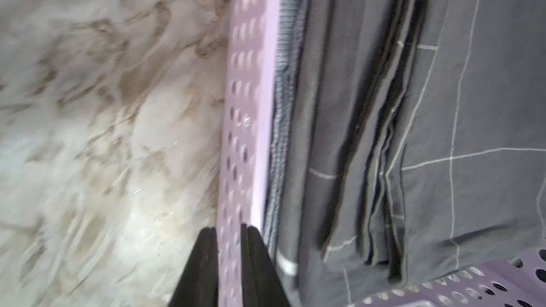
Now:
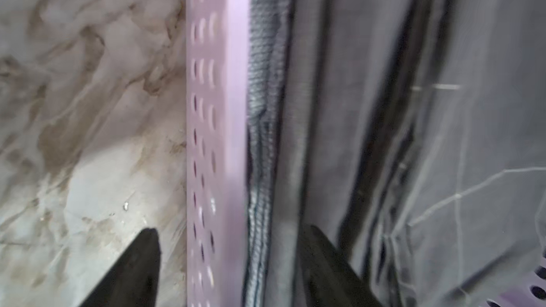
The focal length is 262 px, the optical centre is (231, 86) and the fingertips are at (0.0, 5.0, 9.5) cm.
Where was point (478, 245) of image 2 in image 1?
[472, 208]
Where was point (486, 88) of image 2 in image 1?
[476, 68]
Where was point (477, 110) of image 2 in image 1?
[468, 86]
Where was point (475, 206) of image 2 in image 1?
[469, 172]
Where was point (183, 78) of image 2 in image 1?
[226, 45]
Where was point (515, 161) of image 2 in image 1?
[511, 140]
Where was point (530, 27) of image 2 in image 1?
[517, 16]
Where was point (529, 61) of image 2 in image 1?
[519, 47]
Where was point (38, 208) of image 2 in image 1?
[114, 133]
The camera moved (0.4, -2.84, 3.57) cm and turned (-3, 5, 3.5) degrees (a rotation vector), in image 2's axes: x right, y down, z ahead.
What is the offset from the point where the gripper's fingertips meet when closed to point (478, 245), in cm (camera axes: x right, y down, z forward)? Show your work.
Same point in image 1: (472, 208)
Lens distortion: small
With the camera's turn undone = (472, 208) rotated by (3, -5, -3.5) degrees = (434, 171)
Parallax in y = 171 - 245 = -74 px
Pixels from centre = 171 - 86 = 85 px
Depth = (focal length × move down - pixels from centre × move ahead) / parallax = (262 × (-2.84) - 85 × 3.57) / (-74) = (-744.08 - 303.45) / (-74) = -1047.53 / (-74) = 14.2 cm
Right of the camera ≈ 13.4 cm
Down from the camera ≈ 8.1 cm
Offset = (right, down, depth) - fingertips = (13.4, 8.1, 14.2) - (0.0, 5.0, 9.5) = (13.4, 3.1, 4.7) cm
Is that point where the fingertips would close? no
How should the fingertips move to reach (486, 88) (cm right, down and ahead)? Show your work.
Same point in image 1: (476, 68)
Lens distortion: small
With the camera's turn undone = (476, 68) rotated by (3, -5, -3.5) degrees = (436, 43)
Parallax in x = 436 - 486 = -50 px
Pixels from centre = 436 - 231 = 205 px
Depth = (focal length × move right - pixels from centre × move ahead) / parallax = (262 × 0.4 - 205 × 3.57) / (-50) = (104.8 - 731.85) / (-50) = -627.05 / (-50) = 12.5 cm
Right of the camera = (x - centre x) × depth / focal length = (486 - 231) × 12.5 / 262 = 12.2 cm
Down from the camera = (y - centre y) × depth / focal length = (88 - 86) × 12.5 / 262 = 0.1 cm
Offset = (right, down, depth) - fingertips = (12.2, 0.1, 12.5) - (0.0, 5.0, 9.5) = (12.2, -4.9, 3.0) cm
Is that point where the fingertips would close? no
